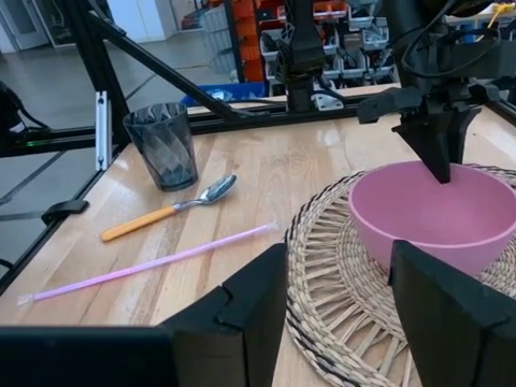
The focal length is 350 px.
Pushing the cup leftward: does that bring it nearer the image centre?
No.

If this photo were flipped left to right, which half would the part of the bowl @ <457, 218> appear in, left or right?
Left.

